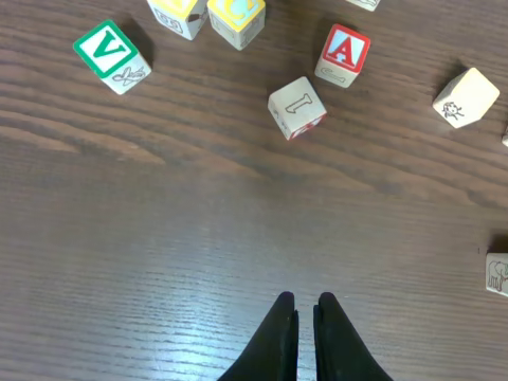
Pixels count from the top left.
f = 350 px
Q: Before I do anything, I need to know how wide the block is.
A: About 1.1 inches
